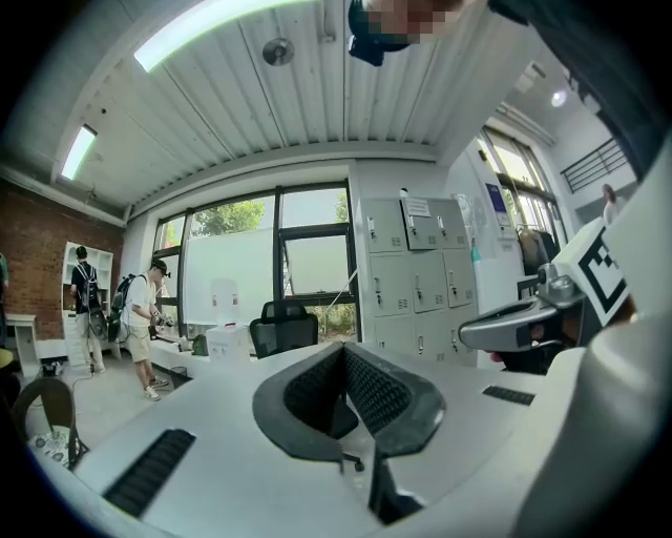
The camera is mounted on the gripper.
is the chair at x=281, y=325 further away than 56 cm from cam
yes
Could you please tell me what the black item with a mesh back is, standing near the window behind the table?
An office chair
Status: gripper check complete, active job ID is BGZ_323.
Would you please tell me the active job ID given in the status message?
BGZ_323
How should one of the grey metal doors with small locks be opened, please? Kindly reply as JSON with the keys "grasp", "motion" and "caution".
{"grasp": "hold the door by its handle or edge", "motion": "unlock it if needed, then swing it open gently on its hinges", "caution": "do not force it if it is locked"}
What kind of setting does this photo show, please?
An indoor workspace or lab
